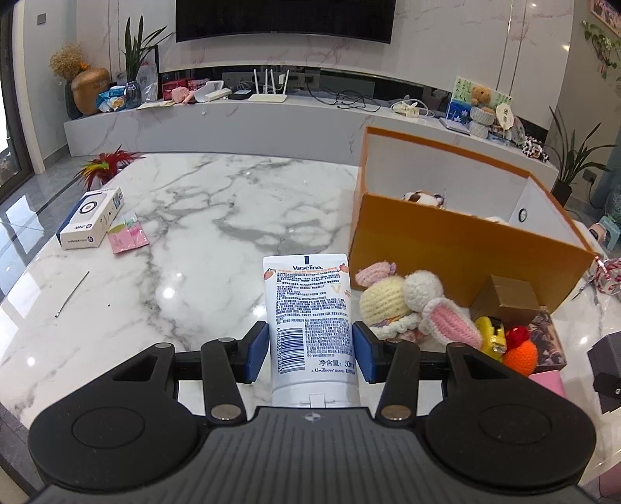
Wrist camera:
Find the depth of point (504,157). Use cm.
129.7 centimeters.
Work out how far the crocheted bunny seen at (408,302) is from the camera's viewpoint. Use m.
0.215 meters.
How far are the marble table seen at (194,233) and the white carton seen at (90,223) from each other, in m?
0.160 meters.
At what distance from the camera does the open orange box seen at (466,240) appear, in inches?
9.5 inches.
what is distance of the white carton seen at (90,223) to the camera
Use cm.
31.5 centimeters.
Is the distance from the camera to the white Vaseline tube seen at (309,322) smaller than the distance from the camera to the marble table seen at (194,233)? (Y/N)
Y.
